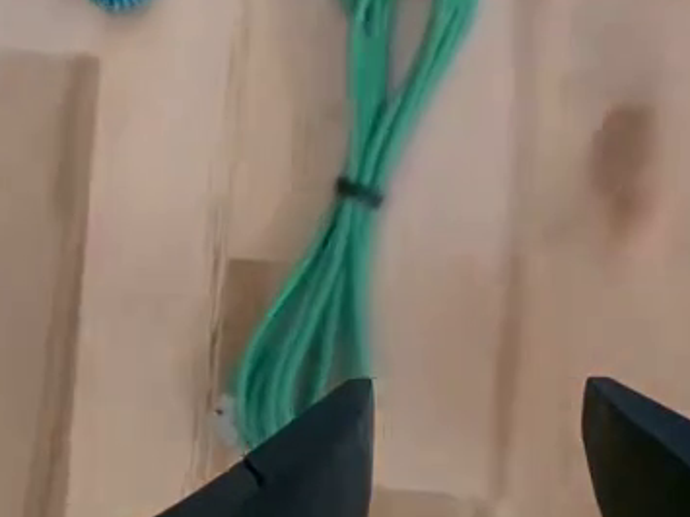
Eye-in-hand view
Input: Tell me the distance from the viewpoint to point (x=356, y=175). Use inches.
Output: 7.0
Input: If I'm looking through this camera, how far away is point (x=210, y=282) (inches)?
Output: 7.5
Input: Which is farther from the spot the photo was taken from, point (x=18, y=123) or point (x=483, y=451)?
Output: point (x=18, y=123)
